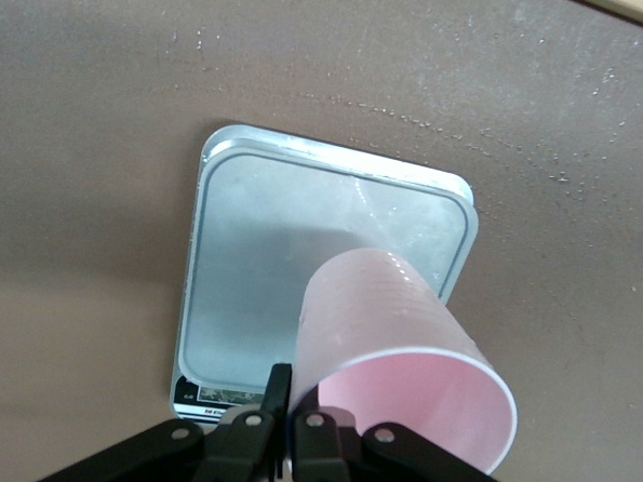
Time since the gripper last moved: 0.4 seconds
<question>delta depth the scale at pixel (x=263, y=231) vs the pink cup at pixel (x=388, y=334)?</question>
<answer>8.3 cm</answer>
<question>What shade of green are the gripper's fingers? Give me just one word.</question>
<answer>Black</answer>
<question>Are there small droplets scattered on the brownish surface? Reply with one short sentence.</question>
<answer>Yes, small droplets are scattered across the surface.</answer>
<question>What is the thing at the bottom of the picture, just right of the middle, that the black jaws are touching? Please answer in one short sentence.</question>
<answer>It is a pale pink cup.</answer>
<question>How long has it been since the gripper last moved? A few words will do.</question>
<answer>0.4 seconds</answer>
